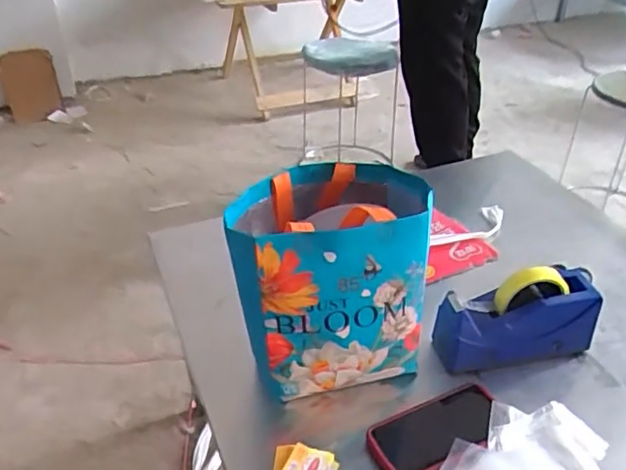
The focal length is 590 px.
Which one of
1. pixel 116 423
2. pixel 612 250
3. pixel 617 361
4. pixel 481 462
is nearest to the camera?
pixel 481 462

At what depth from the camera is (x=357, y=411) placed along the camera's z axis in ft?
2.646

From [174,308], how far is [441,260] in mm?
460

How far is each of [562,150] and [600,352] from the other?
1.739 m

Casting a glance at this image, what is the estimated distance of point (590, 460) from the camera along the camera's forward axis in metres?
0.694

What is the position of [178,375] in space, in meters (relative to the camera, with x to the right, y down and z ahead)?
(-0.339, 0.356, 1.504)

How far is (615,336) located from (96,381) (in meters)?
1.147

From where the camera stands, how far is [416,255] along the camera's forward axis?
696 millimetres

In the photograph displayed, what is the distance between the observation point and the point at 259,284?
67.0 cm

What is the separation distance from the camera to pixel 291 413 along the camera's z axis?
78.5 centimetres

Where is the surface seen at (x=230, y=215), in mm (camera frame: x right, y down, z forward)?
(-98, -23, 705)

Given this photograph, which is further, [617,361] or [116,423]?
[116,423]

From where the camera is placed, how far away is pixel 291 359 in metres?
0.728

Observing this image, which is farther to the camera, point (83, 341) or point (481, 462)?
point (83, 341)

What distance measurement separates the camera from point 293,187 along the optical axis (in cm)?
79.5

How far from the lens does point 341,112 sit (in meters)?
2.751

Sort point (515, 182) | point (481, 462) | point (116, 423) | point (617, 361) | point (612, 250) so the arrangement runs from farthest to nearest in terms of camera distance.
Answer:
point (116, 423), point (515, 182), point (612, 250), point (617, 361), point (481, 462)

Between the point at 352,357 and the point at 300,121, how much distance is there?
7.006 ft

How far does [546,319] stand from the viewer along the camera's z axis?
2.578ft

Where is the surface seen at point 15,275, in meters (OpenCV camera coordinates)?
(-0.936, 0.129, 1.871)

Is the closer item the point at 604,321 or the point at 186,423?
the point at 604,321

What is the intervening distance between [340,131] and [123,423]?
5.605 feet

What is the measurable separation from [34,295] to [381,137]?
146.0cm
